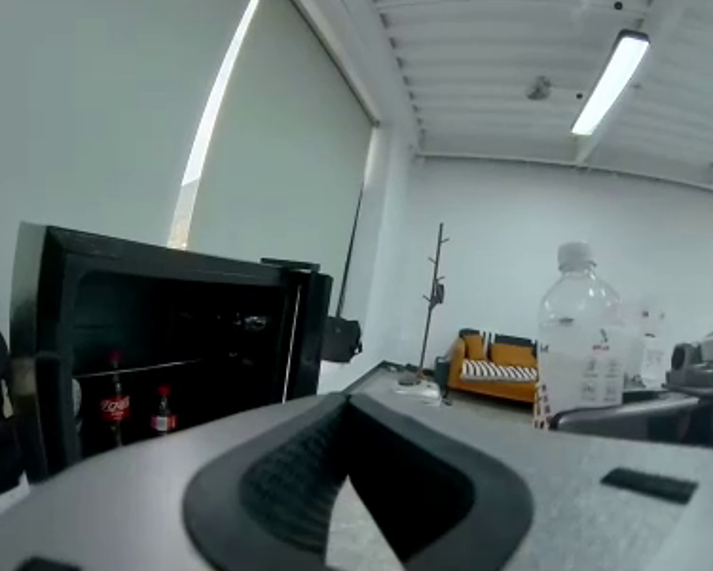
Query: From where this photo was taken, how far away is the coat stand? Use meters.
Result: 2.77
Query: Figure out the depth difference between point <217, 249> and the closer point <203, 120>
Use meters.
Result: 0.24
